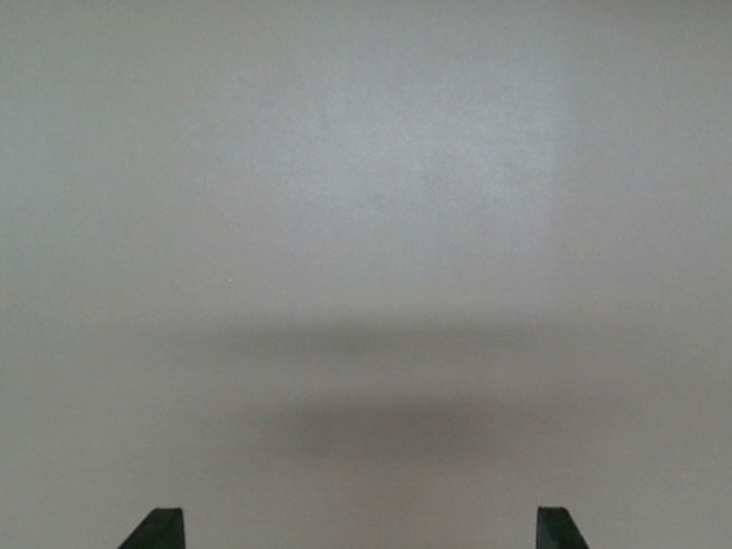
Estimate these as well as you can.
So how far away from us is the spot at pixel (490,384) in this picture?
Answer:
The camera is 0.506m from the spot at pixel (490,384).
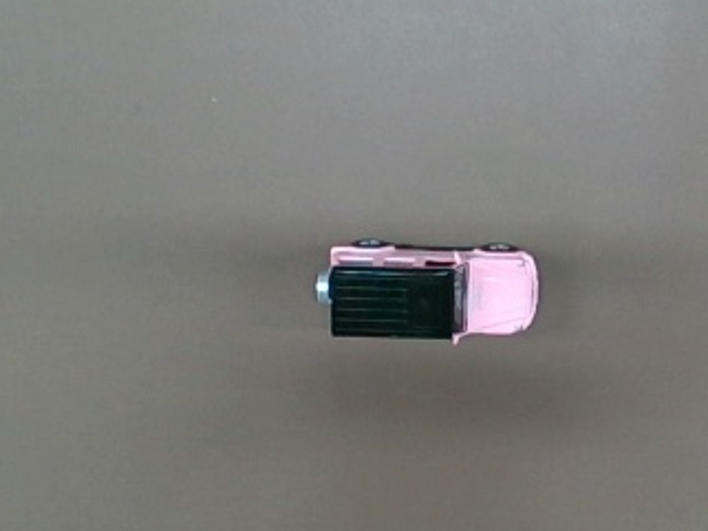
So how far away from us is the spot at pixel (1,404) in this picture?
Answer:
The camera is 0.594m from the spot at pixel (1,404).
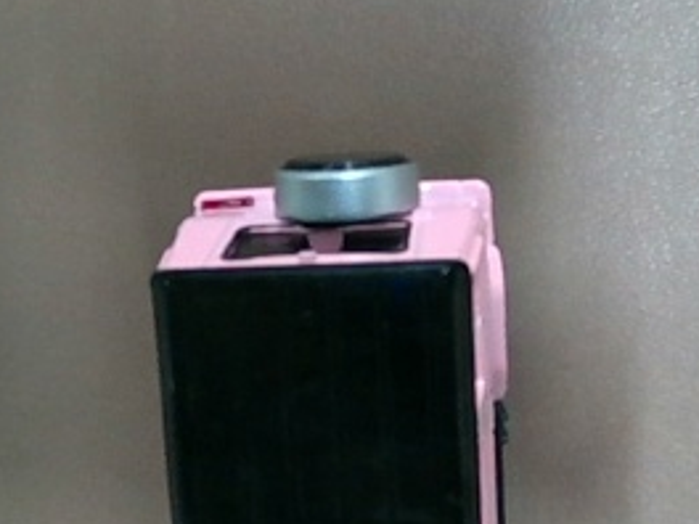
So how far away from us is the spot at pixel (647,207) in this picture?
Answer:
The camera is 0.173m from the spot at pixel (647,207).
